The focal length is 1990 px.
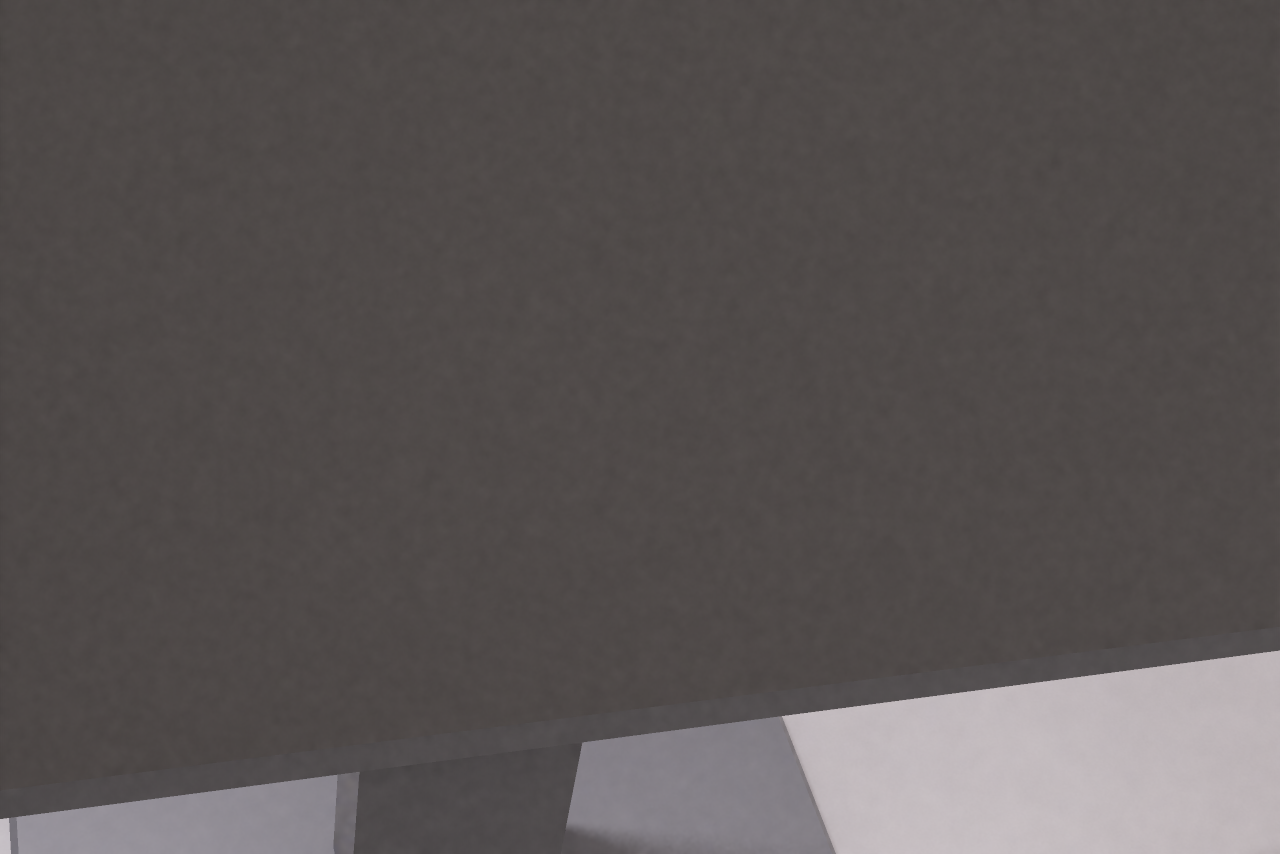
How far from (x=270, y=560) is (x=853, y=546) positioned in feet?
0.429

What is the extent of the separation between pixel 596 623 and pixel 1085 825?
0.713 ft

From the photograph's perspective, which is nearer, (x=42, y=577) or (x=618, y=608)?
(x=42, y=577)

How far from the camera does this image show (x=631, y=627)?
44.5 centimetres

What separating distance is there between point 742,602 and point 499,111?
0.153 m

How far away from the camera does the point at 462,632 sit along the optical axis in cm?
43.1

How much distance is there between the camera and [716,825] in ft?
1.829

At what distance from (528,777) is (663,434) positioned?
0.418 ft

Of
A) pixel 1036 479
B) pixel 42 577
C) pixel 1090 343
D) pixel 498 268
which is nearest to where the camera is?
pixel 498 268

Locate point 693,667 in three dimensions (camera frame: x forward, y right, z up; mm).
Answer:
(462, 12, -56)

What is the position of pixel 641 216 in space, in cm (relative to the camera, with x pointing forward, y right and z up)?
(36.2, 0.0, 3.8)

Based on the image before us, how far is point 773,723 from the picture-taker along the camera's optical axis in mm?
587

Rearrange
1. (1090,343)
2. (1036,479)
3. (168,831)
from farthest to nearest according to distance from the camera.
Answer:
1. (168,831)
2. (1036,479)
3. (1090,343)

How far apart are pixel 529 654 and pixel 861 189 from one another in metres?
0.136

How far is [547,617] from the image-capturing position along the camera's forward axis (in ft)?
1.428

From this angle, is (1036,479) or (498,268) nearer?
(498,268)

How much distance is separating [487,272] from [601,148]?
0.032 m

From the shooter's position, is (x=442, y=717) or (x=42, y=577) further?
(x=442, y=717)

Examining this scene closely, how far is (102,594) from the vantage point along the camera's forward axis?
393 mm

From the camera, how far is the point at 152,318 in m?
0.349

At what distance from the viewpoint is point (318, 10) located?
31.4 centimetres

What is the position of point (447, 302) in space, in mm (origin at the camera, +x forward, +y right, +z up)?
(364, -35, 23)

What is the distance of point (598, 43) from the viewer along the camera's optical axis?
0.333m
